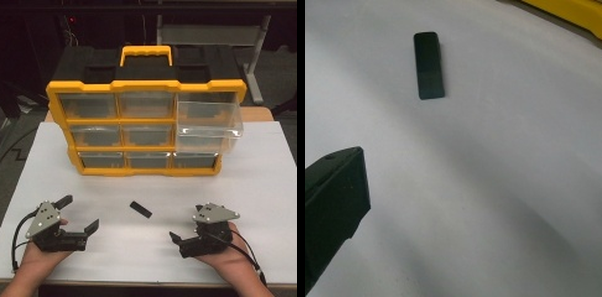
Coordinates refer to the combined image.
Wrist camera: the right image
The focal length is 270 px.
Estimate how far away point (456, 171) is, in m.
0.137
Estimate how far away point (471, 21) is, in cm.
22.3
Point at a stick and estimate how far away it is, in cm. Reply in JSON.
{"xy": [427, 65], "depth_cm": 17.4}
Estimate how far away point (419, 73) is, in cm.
16.9
